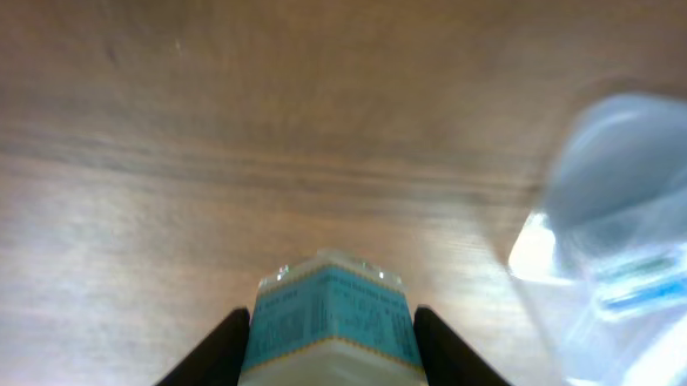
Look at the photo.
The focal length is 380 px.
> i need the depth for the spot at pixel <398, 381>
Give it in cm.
7.3
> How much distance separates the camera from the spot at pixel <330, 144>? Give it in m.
0.182
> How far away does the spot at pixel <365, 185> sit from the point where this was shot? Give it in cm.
19.4
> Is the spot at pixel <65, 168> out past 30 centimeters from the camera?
No
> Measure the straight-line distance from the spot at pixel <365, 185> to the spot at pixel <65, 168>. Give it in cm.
14.8
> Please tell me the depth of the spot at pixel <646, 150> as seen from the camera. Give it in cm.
19.0
